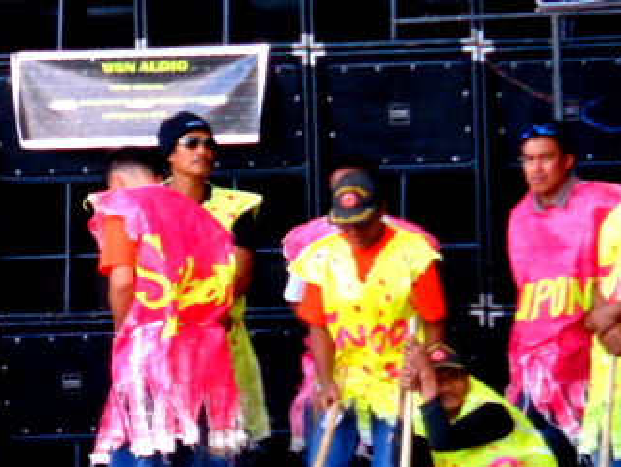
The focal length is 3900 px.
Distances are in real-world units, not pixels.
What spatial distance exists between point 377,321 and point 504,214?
80.6 inches

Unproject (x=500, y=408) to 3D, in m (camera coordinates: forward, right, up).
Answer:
(14.67, 0.71, -0.66)

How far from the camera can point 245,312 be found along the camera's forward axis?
1740 centimetres

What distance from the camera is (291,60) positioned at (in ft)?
57.1

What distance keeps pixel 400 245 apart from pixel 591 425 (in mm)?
1046

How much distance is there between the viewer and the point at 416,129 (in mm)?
17349

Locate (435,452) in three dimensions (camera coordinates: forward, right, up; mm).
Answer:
(14844, 475, -833)

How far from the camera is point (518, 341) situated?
16038 millimetres

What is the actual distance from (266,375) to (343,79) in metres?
1.36

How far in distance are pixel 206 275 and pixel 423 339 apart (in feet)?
3.08

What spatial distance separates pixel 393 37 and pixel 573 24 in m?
0.82

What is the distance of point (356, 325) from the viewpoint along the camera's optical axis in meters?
15.5

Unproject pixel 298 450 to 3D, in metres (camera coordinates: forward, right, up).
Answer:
(16.75, -0.05, -0.93)

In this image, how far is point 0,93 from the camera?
1761 centimetres

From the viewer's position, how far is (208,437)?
50.2 feet

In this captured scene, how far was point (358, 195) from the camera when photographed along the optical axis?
15.2 m

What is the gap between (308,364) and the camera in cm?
1668

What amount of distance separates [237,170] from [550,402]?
2351 millimetres
